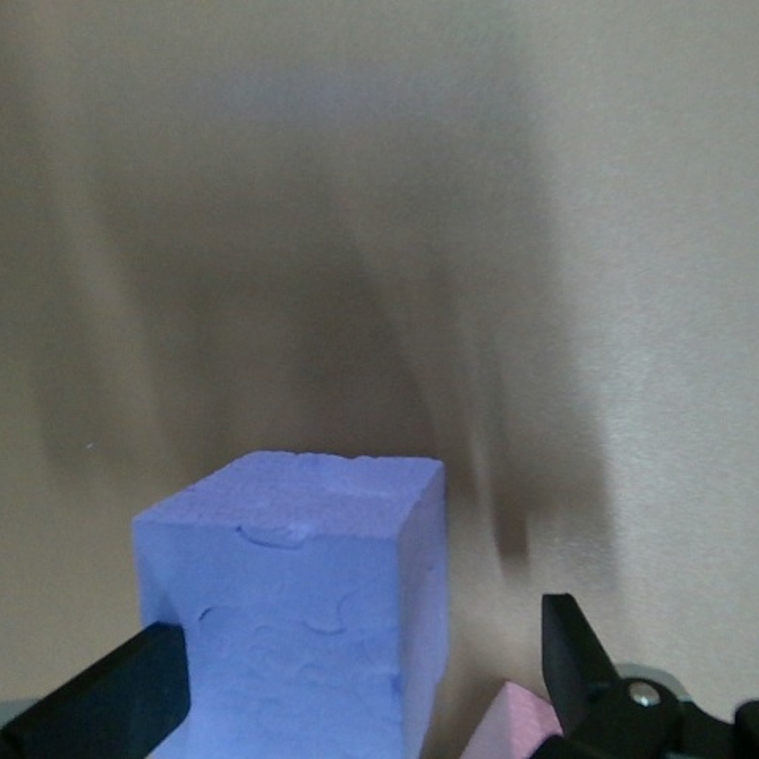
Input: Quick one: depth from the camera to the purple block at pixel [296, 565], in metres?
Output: Approx. 0.123 meters.
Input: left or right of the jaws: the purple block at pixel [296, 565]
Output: Left.
